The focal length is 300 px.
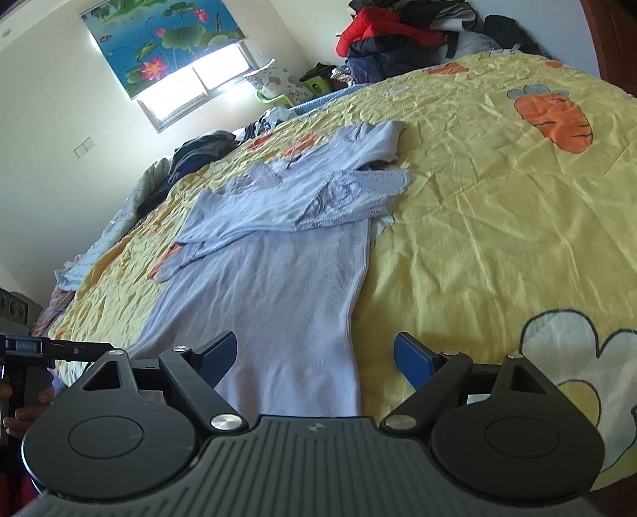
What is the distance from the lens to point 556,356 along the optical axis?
0.100 metres

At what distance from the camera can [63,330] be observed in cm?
56.9

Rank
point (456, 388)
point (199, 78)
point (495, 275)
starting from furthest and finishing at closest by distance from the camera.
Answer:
1. point (199, 78)
2. point (495, 275)
3. point (456, 388)

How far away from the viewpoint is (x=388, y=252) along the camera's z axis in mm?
212

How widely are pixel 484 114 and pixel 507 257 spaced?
26.4 centimetres

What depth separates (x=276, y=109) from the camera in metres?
1.038

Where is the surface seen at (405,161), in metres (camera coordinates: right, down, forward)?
(0.100, -0.116, 0.302)

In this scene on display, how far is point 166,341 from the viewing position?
270mm

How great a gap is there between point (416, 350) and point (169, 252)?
19.30 inches

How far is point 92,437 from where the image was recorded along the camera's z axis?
0.040m

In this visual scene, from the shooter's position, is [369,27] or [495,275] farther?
[369,27]

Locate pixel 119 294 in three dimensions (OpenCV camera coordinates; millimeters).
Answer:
(-385, 55, 493)

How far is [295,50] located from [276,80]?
804 millimetres

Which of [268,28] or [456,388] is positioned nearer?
[456,388]

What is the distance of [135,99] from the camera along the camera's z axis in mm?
1813

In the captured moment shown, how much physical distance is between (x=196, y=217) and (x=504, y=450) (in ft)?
1.703

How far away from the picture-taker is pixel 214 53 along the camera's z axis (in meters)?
2.063

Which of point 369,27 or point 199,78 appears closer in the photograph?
point 369,27

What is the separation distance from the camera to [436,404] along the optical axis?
62mm

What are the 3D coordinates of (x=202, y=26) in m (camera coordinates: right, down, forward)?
(-1.021, -2.198, 1.892)

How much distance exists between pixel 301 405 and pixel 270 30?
3274mm

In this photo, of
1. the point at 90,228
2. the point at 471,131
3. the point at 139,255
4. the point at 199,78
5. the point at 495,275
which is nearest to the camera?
the point at 495,275

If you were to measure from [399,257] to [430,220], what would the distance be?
0.042m
